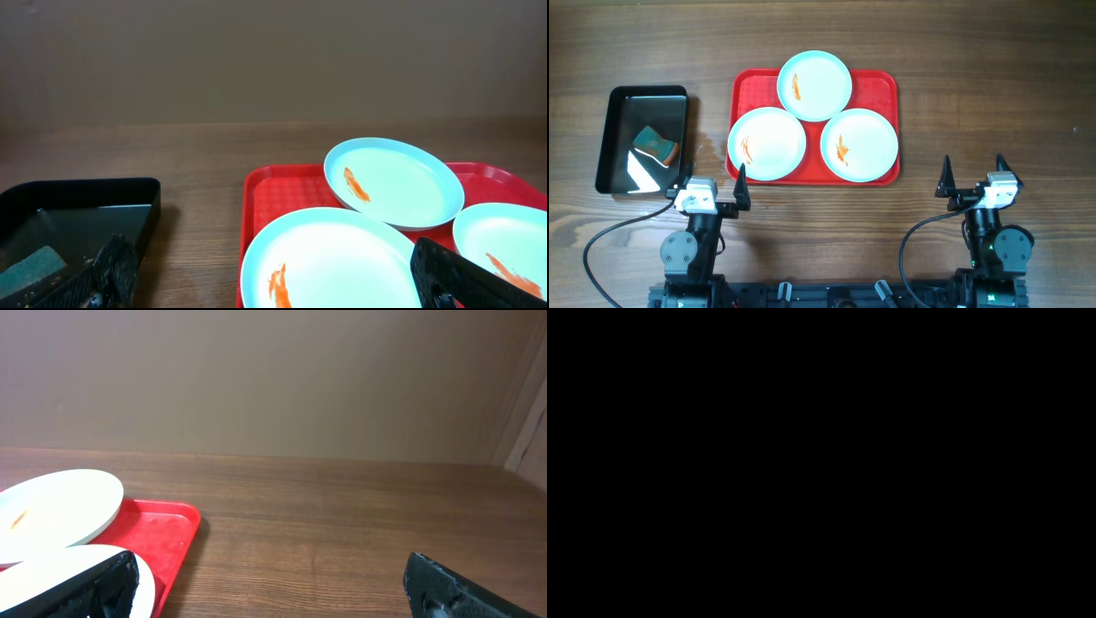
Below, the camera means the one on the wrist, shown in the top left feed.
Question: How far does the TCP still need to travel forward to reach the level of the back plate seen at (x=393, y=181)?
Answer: 28.2 centimetres

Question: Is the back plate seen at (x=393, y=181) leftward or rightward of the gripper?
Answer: right

